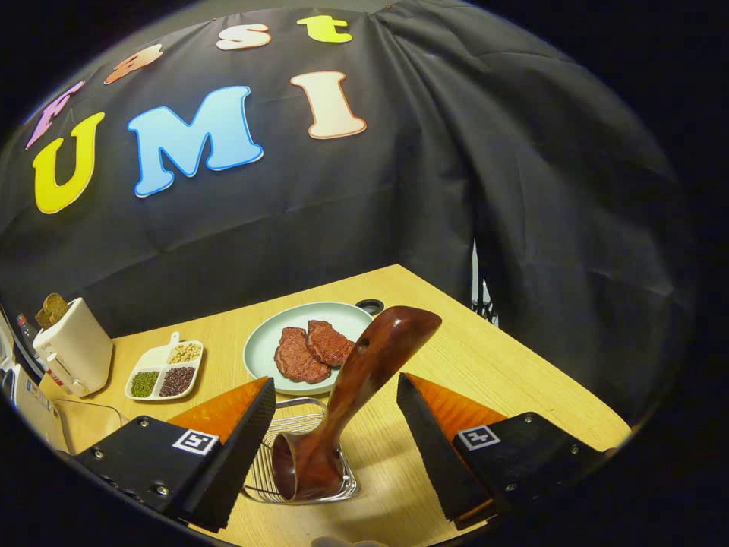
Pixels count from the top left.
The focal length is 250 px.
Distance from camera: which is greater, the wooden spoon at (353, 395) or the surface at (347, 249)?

The surface at (347, 249)

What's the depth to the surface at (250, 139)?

465 mm

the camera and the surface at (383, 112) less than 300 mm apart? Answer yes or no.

No

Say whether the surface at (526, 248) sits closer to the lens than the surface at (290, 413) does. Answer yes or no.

No

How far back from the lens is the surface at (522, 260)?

567 mm

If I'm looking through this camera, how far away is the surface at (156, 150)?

352 mm

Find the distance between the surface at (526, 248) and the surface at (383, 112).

581 mm

